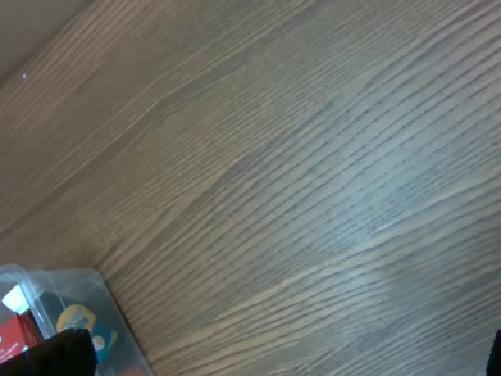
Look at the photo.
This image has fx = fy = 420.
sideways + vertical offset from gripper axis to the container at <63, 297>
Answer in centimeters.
left 21 / down 18
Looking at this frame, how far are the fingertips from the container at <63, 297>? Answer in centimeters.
37
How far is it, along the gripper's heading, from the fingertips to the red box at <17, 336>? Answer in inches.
9
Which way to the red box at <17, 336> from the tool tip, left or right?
left
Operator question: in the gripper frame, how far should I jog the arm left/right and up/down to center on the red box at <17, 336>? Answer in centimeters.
left 25 / down 21
